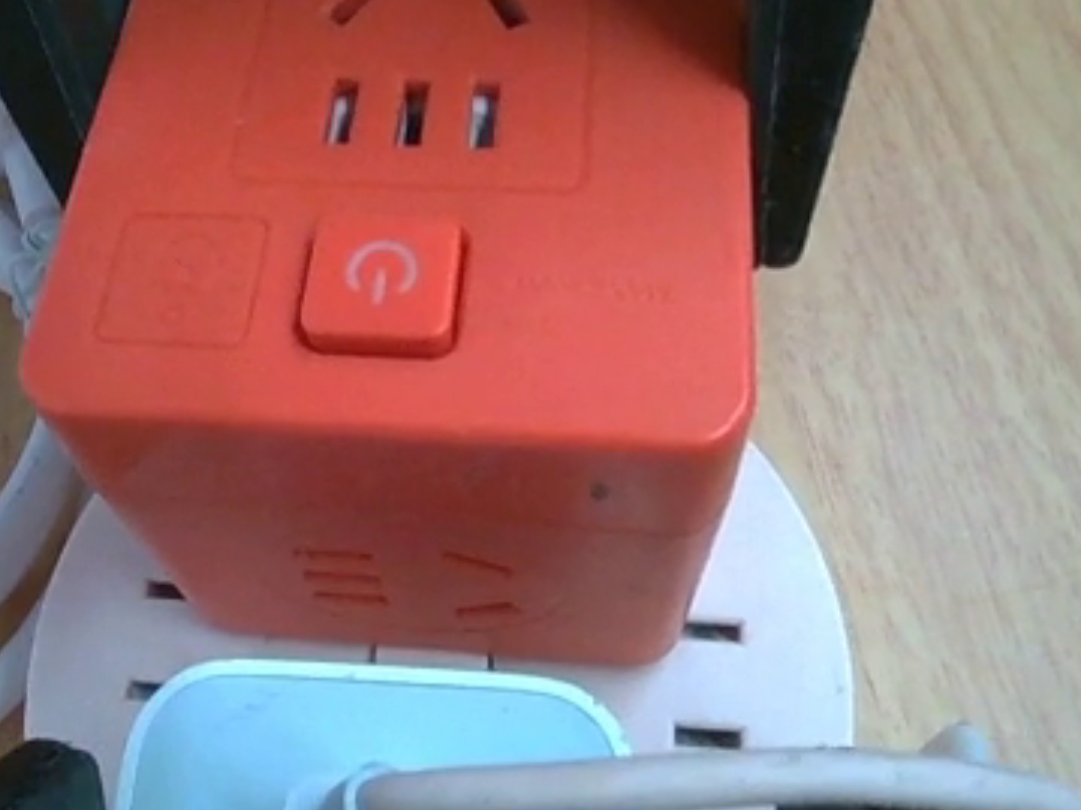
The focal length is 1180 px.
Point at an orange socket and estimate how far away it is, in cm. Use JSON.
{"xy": [389, 344], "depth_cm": 9.2}
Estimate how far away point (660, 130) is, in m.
0.10
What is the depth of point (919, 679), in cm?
16.7
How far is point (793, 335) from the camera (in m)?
0.19
